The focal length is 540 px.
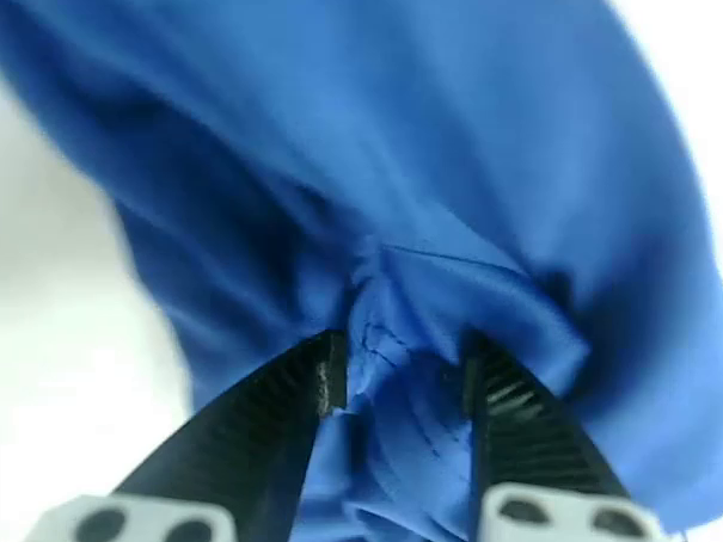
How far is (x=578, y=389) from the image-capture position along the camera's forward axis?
132 millimetres

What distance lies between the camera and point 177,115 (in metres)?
0.13

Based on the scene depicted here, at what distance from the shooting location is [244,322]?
139 mm

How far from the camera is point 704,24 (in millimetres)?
128

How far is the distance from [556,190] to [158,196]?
93mm

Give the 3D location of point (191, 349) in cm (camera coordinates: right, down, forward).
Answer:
(-4.4, 2.1, 14.3)

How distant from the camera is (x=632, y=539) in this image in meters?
0.07

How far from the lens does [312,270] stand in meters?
0.14

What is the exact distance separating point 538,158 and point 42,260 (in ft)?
0.41

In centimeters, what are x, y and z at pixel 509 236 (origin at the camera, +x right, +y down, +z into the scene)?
(3.5, -0.8, 12.5)

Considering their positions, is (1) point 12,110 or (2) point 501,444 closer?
(2) point 501,444

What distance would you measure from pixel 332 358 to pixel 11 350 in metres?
0.09

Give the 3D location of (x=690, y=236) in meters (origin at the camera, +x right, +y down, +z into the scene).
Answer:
(0.070, -0.007, 0.114)

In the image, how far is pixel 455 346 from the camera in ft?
0.43

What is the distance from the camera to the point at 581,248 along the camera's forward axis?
12.3cm

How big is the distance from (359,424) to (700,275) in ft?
0.30

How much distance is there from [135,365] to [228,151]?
6.7cm

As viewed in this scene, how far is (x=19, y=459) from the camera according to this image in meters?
0.16

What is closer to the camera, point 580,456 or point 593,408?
point 580,456

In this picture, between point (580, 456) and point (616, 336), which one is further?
point (616, 336)
